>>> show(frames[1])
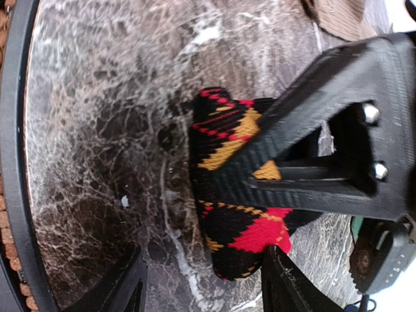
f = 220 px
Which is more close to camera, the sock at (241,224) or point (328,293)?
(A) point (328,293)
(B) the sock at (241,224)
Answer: B
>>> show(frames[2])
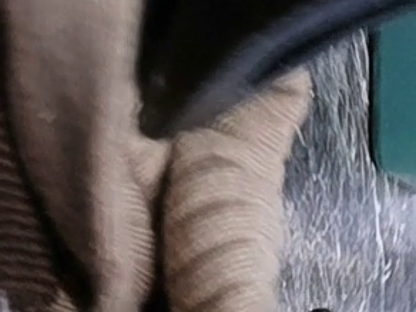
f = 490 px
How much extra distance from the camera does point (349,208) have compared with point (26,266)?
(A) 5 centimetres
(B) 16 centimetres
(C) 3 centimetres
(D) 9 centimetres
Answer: B
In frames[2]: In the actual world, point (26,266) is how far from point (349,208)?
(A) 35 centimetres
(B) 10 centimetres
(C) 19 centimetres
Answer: C
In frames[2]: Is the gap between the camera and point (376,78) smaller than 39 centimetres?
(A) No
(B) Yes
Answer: B
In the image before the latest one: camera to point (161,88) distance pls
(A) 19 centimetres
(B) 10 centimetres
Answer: B
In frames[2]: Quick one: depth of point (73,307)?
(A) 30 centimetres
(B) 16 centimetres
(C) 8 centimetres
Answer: C
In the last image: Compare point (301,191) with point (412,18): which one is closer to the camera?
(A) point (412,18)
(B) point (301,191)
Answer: B
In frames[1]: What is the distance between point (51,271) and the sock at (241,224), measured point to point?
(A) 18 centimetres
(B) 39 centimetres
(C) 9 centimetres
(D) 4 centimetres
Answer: C
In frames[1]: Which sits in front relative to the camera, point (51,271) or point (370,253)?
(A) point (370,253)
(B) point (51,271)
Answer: B
